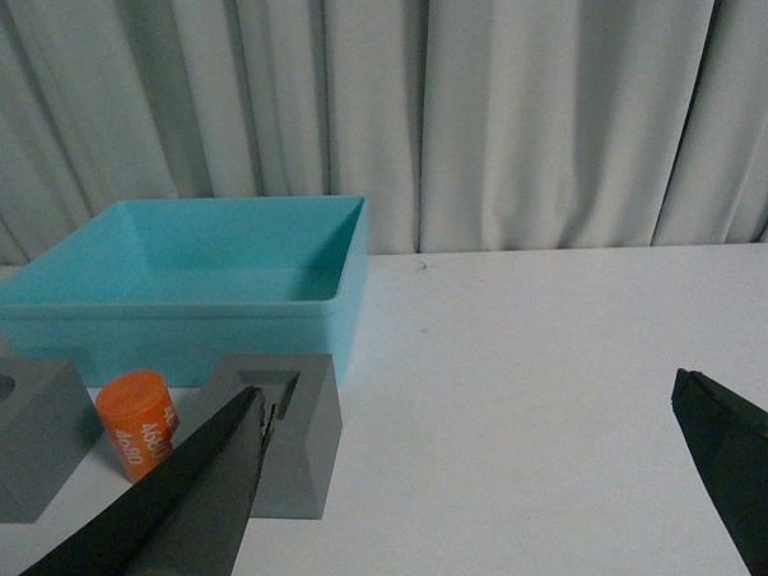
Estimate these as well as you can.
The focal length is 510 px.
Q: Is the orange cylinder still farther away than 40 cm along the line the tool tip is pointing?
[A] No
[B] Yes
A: A
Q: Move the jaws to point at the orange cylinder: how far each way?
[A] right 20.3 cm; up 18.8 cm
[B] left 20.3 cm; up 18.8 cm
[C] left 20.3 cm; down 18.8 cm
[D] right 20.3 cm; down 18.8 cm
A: C
